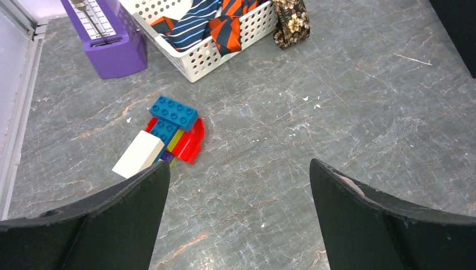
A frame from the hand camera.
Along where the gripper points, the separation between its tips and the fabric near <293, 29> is 0.349 meters.
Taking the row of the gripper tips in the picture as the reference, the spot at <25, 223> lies below it.
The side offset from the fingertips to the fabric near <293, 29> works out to 0.098 meters to the right.
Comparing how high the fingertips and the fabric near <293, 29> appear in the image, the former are lower.
